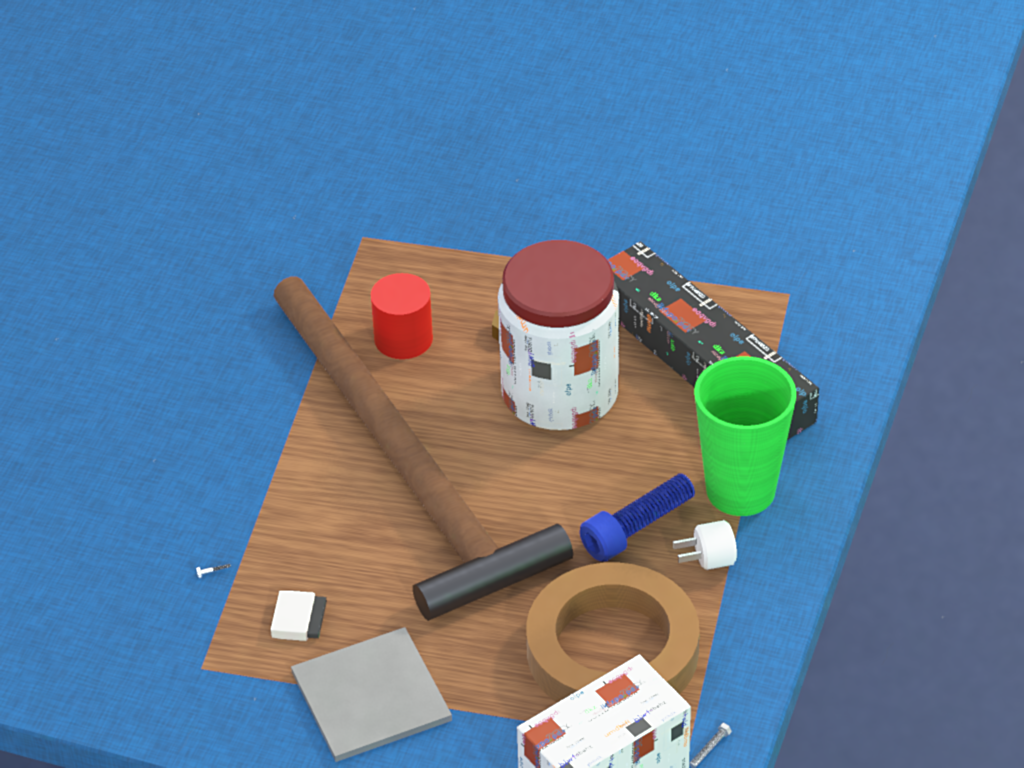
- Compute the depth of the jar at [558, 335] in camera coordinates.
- 2.06 metres
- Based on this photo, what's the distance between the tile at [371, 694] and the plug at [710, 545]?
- 0.25 metres
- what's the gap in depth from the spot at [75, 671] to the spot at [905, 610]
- 0.93 metres
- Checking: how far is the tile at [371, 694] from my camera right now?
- 1.96 metres
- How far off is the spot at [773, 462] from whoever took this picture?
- 2.03 metres
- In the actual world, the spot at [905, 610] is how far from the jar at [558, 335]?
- 0.96 metres
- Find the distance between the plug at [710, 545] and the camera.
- 2.02 metres
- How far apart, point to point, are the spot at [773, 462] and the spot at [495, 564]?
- 0.20 metres
